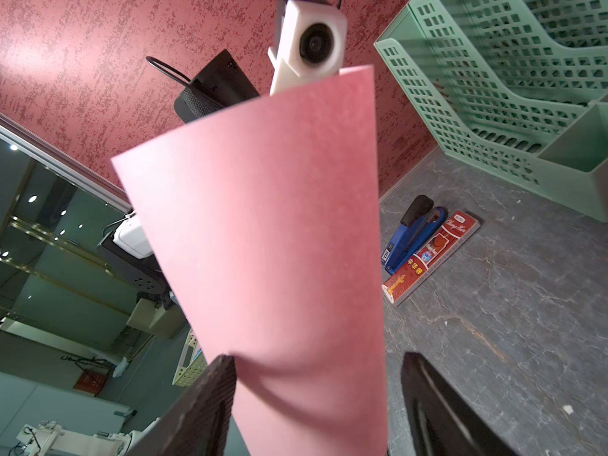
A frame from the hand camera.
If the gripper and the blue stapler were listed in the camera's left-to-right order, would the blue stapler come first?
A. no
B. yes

A.

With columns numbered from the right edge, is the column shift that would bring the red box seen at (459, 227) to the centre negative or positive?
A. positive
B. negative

A.

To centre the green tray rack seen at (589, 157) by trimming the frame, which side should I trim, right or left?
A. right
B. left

B.

